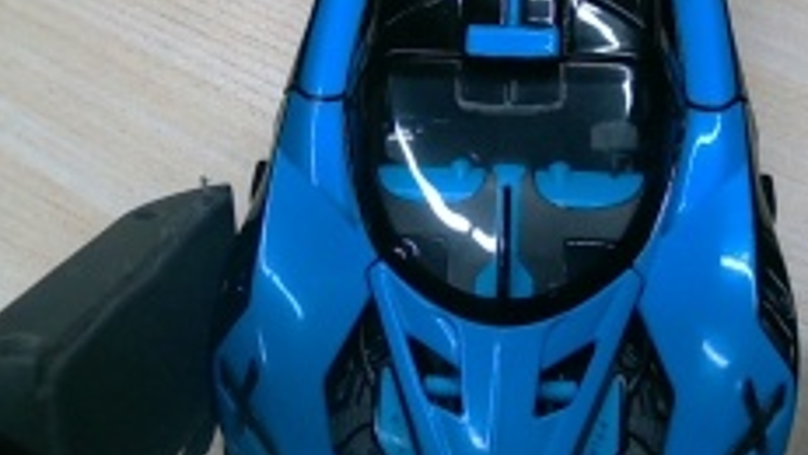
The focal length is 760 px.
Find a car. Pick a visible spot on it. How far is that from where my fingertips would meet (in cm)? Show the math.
Where the fingertips would meet: at (569, 208), depth ~ 11.2 cm
Car: at (508, 358), depth ~ 8.5 cm
Forward = object depth - fingertip depth = 8.5 - 11.2 = -2.7 cm
Right of the fingertips ~ -0.9 cm
Down from the fingertips ~ 1.5 cm
Distance = sqrt(forward**2 + right**2 + down**2) = sqrt((-2.7)**2 + (-0.9)**2 + 1.5**2) = 3.2 cm
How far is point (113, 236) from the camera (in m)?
0.072
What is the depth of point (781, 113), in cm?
13.1
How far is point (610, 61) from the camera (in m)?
0.098
